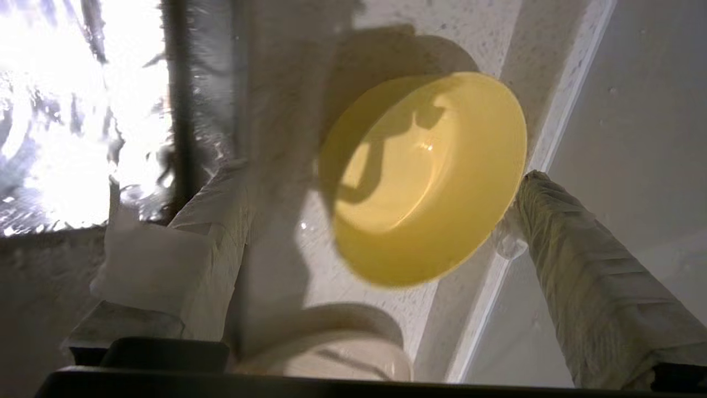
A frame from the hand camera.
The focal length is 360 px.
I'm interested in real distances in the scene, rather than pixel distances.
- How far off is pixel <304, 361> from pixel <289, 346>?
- About 1.4 centimetres.
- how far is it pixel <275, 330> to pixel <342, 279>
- I'd say 5.6 centimetres.
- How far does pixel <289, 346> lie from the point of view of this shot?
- Roughly 23.8 centimetres.
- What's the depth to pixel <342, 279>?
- Estimated at 25.3 centimetres.
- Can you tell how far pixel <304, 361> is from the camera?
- 23.7 centimetres from the camera.
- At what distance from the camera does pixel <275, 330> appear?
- Close to 23.7 centimetres.
